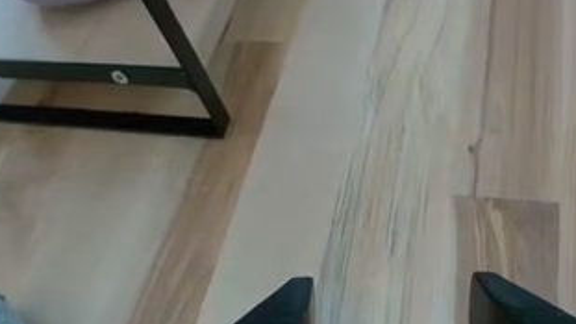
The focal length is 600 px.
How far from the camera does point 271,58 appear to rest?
0.308 metres

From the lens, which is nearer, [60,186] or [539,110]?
[539,110]

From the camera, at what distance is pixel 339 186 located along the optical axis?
25.3 centimetres

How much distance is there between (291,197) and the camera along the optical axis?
0.839 ft

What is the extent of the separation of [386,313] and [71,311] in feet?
0.423

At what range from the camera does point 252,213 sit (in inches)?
10.06

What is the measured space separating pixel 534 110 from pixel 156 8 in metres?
0.159

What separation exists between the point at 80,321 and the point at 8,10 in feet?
0.522

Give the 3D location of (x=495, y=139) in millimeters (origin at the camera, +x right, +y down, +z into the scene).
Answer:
(87, -9, 247)

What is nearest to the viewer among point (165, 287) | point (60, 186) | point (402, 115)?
point (165, 287)

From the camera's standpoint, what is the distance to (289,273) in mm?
234

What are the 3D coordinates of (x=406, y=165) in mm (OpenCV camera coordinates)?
(50, 2, 250)

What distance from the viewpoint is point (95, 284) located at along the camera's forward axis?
0.254 m

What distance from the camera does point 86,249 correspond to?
0.266 m

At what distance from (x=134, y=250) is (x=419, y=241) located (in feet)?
0.395

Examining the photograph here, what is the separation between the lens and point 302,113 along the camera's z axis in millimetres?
281

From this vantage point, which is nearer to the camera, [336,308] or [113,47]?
[336,308]

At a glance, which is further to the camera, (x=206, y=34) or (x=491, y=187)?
(x=206, y=34)

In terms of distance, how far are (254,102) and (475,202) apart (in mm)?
117

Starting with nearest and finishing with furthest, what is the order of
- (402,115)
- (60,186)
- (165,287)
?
(165,287)
(402,115)
(60,186)

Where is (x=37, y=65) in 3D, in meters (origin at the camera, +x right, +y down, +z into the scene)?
(-0.111, -0.042, 0.279)

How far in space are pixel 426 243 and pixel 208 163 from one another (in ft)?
0.351

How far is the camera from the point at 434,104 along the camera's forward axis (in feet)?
0.874
